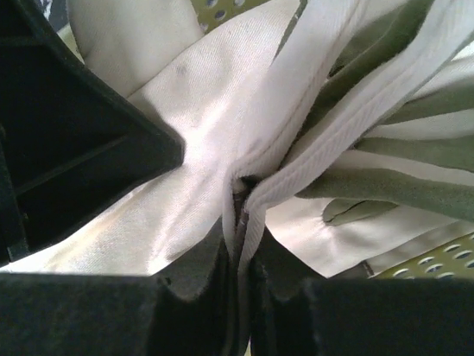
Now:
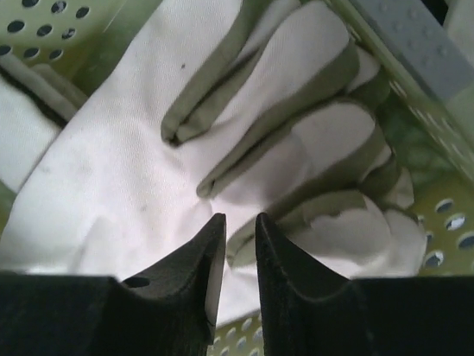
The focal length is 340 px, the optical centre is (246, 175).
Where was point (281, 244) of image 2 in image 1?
on the gripper
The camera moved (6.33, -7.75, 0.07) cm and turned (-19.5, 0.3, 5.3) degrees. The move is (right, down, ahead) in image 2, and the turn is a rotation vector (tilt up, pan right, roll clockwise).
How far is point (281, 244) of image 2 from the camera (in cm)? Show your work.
Same point in image 1: it moves with the camera, so can't triangulate
Estimated depth ≈ 10.5 cm
